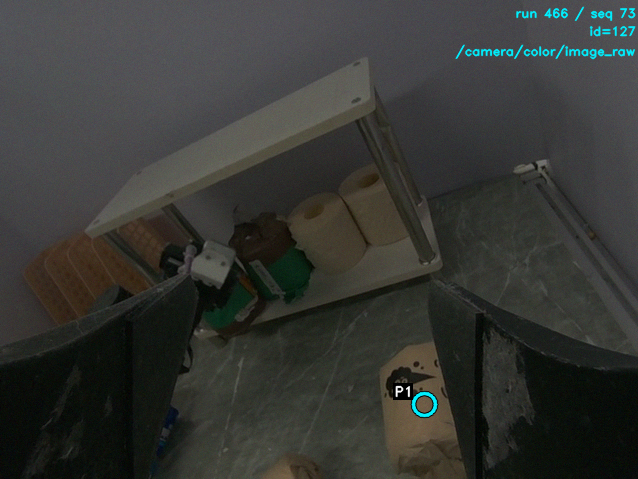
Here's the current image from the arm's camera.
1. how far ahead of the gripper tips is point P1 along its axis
4.6 centimeters.
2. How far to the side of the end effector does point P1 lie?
10.8 centimeters to the right.
